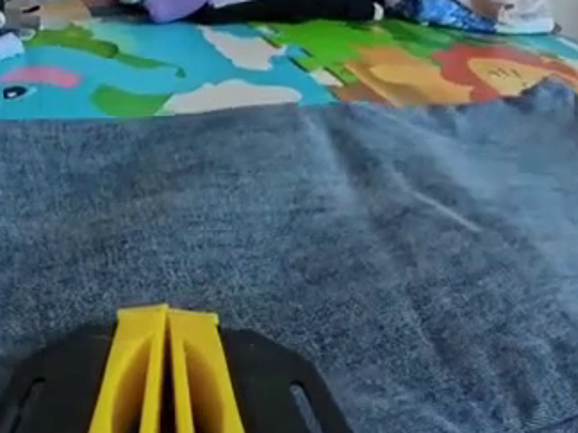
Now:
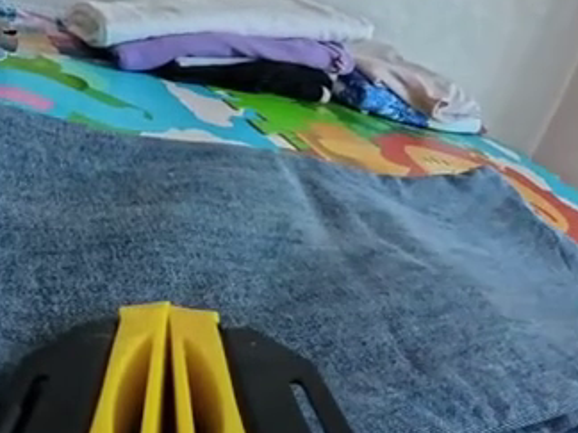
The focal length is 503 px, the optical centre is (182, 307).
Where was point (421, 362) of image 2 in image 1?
[447, 345]
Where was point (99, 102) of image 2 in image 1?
[129, 67]
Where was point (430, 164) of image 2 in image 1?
[497, 78]
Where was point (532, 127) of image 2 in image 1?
out of view
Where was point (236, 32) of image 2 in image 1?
out of view
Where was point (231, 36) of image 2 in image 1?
out of view
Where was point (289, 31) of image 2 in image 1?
out of view
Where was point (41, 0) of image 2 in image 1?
out of view
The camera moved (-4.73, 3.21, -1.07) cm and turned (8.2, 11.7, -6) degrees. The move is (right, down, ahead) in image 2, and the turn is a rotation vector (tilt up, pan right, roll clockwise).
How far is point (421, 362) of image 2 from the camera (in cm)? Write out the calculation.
In image 1: (447, 345)
Lens distortion: too large to triangulate
Estimated depth ≈ 22.6 cm
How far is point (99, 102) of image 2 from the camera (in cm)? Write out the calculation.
In image 1: (129, 67)
Lens distortion: too large to triangulate
Estimated depth ≈ 54.8 cm
